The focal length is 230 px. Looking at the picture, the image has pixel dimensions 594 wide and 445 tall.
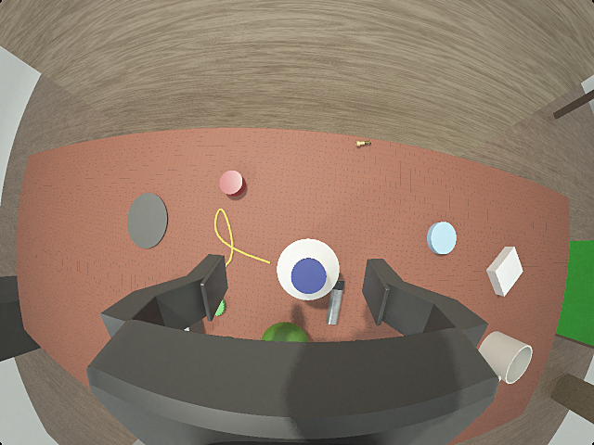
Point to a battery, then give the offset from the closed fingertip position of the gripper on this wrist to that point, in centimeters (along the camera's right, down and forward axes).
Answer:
(335, 302), offset (5.4, 8.0, 17.1)

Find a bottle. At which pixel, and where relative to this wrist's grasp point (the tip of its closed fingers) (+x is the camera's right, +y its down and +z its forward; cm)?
(308,269), offset (1.1, 0.8, 5.7)

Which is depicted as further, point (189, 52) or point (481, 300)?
point (189, 52)

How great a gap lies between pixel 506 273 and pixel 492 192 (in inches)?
6.00

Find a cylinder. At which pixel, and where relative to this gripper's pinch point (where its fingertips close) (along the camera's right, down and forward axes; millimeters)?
[232, 184], offset (-92, -86, 187)

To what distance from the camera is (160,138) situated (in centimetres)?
35.3

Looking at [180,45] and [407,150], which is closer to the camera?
[407,150]

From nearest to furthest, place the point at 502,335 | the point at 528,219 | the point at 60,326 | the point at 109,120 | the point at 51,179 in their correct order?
the point at 502,335 < the point at 528,219 < the point at 60,326 < the point at 51,179 < the point at 109,120

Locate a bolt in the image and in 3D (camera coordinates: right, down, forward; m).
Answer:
[362,143], at (0.101, -0.122, 0.329)

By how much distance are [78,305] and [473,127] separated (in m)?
1.35

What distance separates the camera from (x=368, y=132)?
0.90 meters

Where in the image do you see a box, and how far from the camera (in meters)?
(505, 271), 0.284 meters

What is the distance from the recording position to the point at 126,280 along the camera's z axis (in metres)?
0.34

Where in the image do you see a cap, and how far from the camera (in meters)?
[441, 237], 0.307 meters

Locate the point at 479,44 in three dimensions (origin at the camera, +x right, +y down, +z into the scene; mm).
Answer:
(427, -418, 296)

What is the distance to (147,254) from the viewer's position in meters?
0.34

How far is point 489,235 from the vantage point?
316 mm

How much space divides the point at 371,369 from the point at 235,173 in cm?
31.6

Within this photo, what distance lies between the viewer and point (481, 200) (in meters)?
0.32

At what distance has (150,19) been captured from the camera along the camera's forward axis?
32.2cm

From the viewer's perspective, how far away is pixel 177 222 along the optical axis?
339 millimetres

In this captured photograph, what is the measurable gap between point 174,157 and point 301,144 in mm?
218

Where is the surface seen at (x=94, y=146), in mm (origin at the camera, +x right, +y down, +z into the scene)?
(-468, -177, 363)
